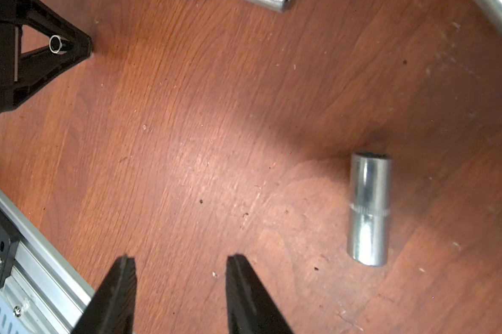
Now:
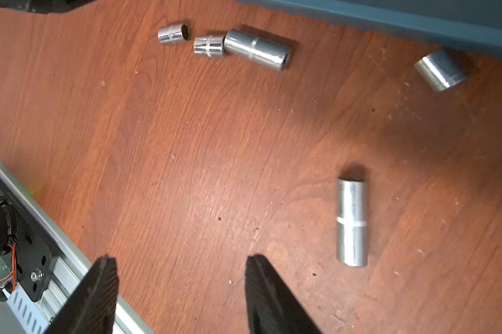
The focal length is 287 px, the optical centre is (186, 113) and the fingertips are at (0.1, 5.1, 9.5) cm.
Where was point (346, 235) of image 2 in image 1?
[360, 226]
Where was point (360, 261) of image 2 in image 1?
[377, 260]
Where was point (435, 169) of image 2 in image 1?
[486, 140]
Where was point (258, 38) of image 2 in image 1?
out of view
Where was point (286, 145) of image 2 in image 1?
[286, 112]
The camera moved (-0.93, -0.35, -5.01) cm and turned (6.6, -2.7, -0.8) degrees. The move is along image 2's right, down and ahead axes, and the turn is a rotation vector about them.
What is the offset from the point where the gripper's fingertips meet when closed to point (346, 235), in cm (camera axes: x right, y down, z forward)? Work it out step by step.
In image 1: (360, 226)
Lens distortion: small
Corrected for the turn = (360, 226) rotated by (-6.6, 2.7, 0.8) degrees = (388, 273)
Parallax in x = 388 - 346 = 42 px
Pixels from centre = 388 - 186 = 202 px
Depth = (focal length * move right - pixels from centre * move ahead) / parallax = (287 * (-0.93) - 202 * (-5.01)) / 42 = (-266.91 - (-1012.02)) / 42 = 745.11 / 42 = 17.7 cm
Right of the camera ~ 9.9 cm
Down from the camera ~ 7.1 cm
Offset = (right, down, depth) - fingertips = (9.9, 7.1, 17.7) - (0.1, 5.1, 9.5) = (9.8, 2.0, 8.2) cm
Between the fingers? no
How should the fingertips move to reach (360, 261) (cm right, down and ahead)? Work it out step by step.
In image 1: (377, 260)
Lens distortion: small
Corrected for the turn = (377, 260) rotated by (-6.6, 2.7, 0.8) degrees = (410, 314)
Parallax in y = 314 - 261 = 53 px
Pixels from centre = 314 - 113 = 201 px
Depth = (focal length * move down - pixels from centre * move ahead) / parallax = (287 * (-0.35) - 201 * (-5.01)) / 53 = (-100.45 - (-1007.01)) / 53 = 906.56 / 53 = 17.1 cm
Right of the camera ~ 10.4 cm
Down from the camera ~ 8.4 cm
Offset = (right, down, depth) - fingertips = (10.4, 8.4, 17.1) - (0.1, 5.1, 9.5) = (10.3, 3.3, 7.6) cm
Between the fingers? no
